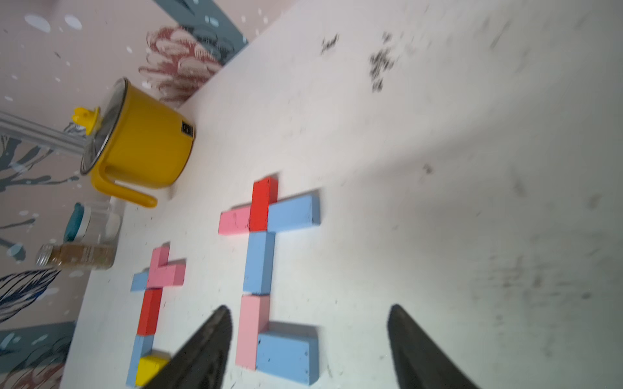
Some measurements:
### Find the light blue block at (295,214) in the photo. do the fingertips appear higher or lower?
In the photo, the fingertips appear lower than the light blue block at (295,214).

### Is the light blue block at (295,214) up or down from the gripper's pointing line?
Move down.

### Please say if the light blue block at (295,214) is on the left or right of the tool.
Confirmed: left.

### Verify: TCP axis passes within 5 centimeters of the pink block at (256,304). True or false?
False.

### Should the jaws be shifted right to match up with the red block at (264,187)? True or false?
False.

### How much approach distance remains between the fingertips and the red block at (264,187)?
Roughly 6.9 inches.

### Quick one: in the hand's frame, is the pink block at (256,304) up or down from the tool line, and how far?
Move 4.3 inches down.

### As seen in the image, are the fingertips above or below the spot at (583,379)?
In the image, the fingertips are above the spot at (583,379).

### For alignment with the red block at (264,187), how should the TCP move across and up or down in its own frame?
Shift 2.2 inches left and 1.0 inches down.

